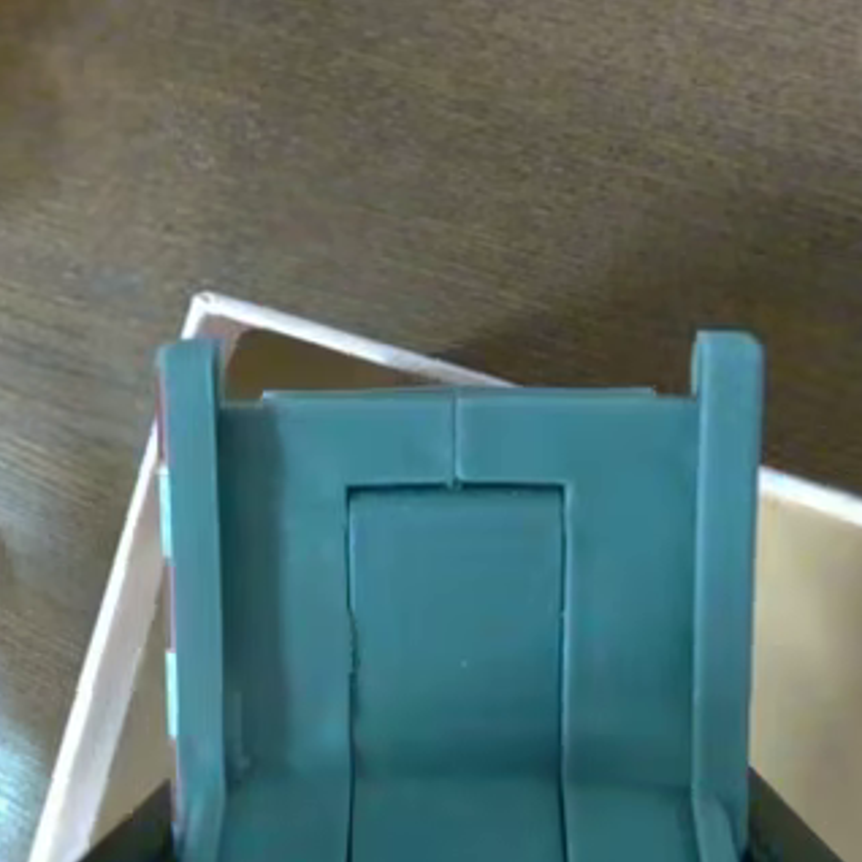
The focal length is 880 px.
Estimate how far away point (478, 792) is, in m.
0.079
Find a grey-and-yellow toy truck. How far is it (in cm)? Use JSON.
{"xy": [462, 679], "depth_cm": 8.0}
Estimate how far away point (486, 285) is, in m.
0.216
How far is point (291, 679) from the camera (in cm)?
8.0
